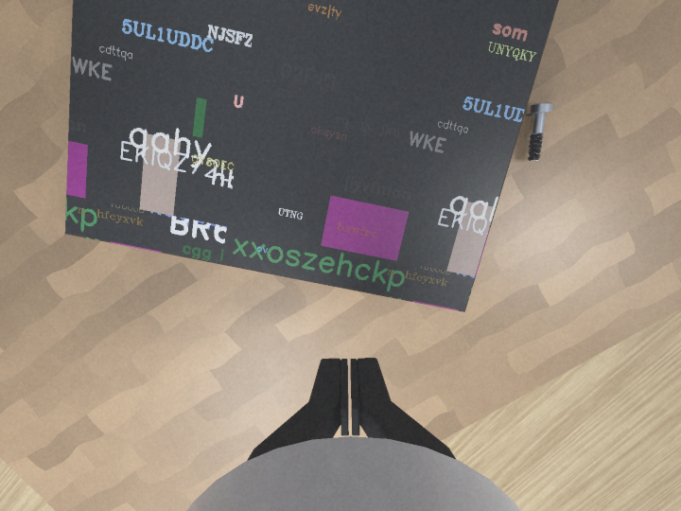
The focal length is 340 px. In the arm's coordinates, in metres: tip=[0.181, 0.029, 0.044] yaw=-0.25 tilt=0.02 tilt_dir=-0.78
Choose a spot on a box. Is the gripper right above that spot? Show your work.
Box: at (302, 133)
Where the gripper would land: (346, 318)
Error right in the picture: about -0.015 m
Error up in the picture: about 0.092 m
Picture right, in the arm's axes = (cos(yaw), sin(yaw)) = (cos(-0.25), sin(-0.25)) = (0.969, -0.247)
Picture up, in the arm's axes = (-sin(yaw), cos(yaw)) = (0.247, 0.969)
Move = error right * picture right + error up * picture up = -0.015 * (0.969, -0.247) + 0.092 * (0.247, 0.969) = (0.008, 0.093) m
Goal = tip + move = (0.181, 0.029) + (0.008, 0.093) = (0.189, 0.122) m
Distance to move = sqrt(0.008^2 + 0.093^2) = 0.093 m
Lined up (within 0.02 m)? 0.093 >= 0.02, so no
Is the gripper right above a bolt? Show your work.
Bolt: at (537, 127)
Where the gripper would land: (346, 318)
Error right in the picture: about 0.091 m
Error up in the picture: about 0.096 m
Picture right, in the arm's axes = (cos(yaw), sin(yaw)) = (cos(-0.25), sin(-0.25)) = (0.969, -0.247)
Picture up, in the arm's axes = (-sin(yaw), cos(yaw)) = (0.247, 0.969)
Move = error right * picture right + error up * picture up = 0.091 * (0.969, -0.247) + 0.096 * (0.247, 0.969) = (0.112, 0.071) m
Goal = tip + move = (0.181, 0.029) + (0.112, 0.071) = (0.293, 0.100) m
Distance to move = sqrt(0.112^2 + 0.071^2) = 0.133 m
Lined up (within 0.02 m)? 0.133 >= 0.02, so no
